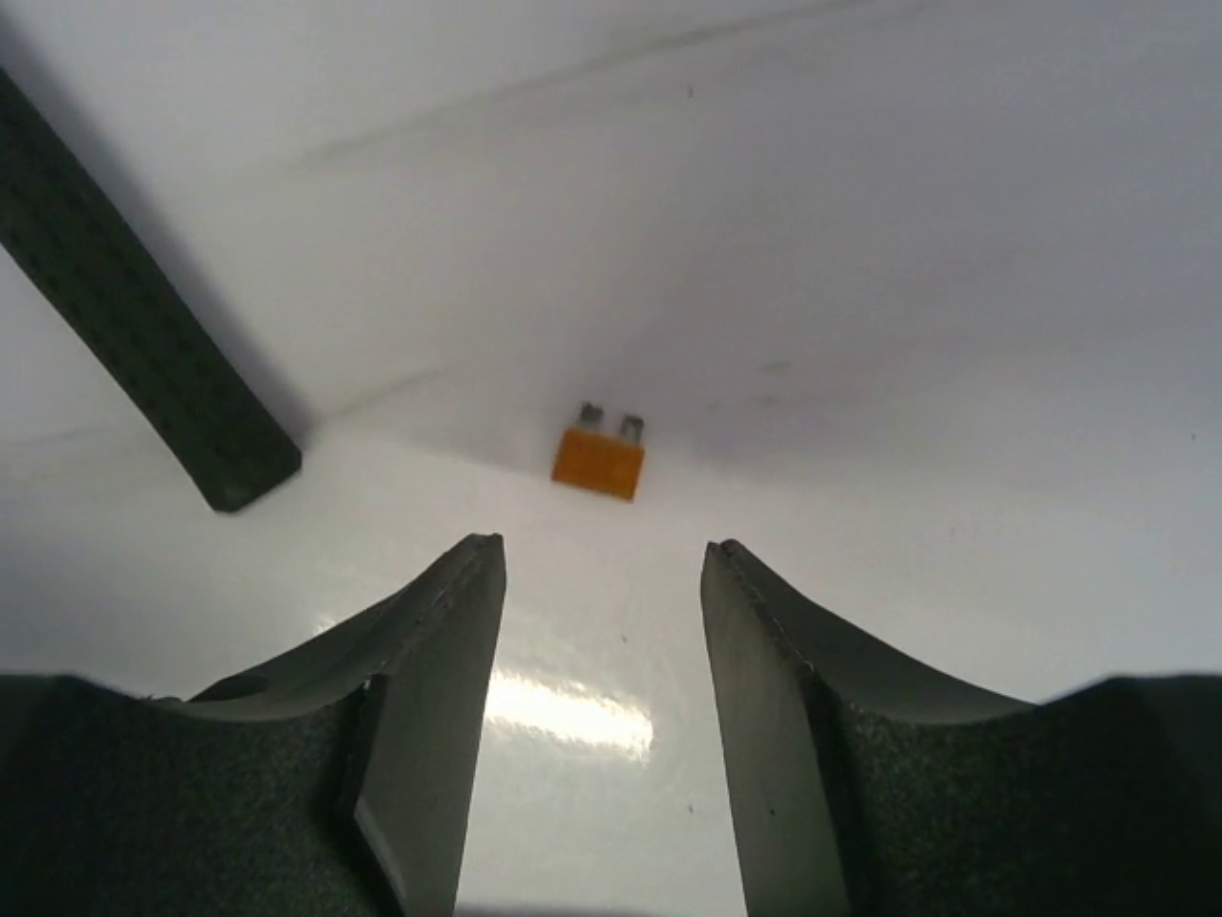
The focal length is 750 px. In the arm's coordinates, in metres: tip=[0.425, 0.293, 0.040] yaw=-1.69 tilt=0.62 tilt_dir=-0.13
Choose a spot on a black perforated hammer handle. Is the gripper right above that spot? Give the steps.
Black perforated hammer handle: pixel (65, 234)
Spot straight below the gripper: (591, 516)
Offset right in the picture ≈ -0.098 m
Offset up in the picture ≈ 0.062 m
Picture right, in the arm's axes = (cos(yaw), sin(yaw)) = (cos(-1.69), sin(-1.69)) = (-0.119, -0.993)
Picture up, in the arm's axes = (-sin(yaw), cos(yaw)) = (0.993, -0.119)
Move = offset right × picture right + offset up × picture up = -0.098 × (-0.119, -0.993) + 0.062 × (0.993, -0.119) = (0.073, 0.090) m
New position = tip + move = (0.425, 0.293) + (0.073, 0.090) = (0.498, 0.383) m
Length of the move = √(0.073² + 0.090²) = 0.116 m
Lined up (within 0.02 m)? 0.116 ≥ 0.02, so no
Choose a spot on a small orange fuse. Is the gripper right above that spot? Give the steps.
Small orange fuse: pixel (600, 463)
Spot straight below the gripper: (591, 516)
Offset right in the picture ≈ 0.001 m
Offset up in the picture ≈ 0.013 m
Picture right, in the arm's axes = (cos(yaw), sin(yaw)) = (cos(-1.69), sin(-1.69)) = (-0.119, -0.993)
Picture up, in the arm's axes = (-sin(yaw), cos(yaw)) = (0.993, -0.119)
Move = offset right × picture right + offset up × picture up = 0.001 × (-0.119, -0.993) + 0.013 × (0.993, -0.119) = (0.013, -0.003) m
New position = tip + move = (0.425, 0.293) + (0.013, -0.003) = (0.438, 0.290) m
Length of the move = √(0.013² + (-0.003)²) = 0.013 m
Lined up (within 0.02 m)? 0.013 < 0.02, so yes
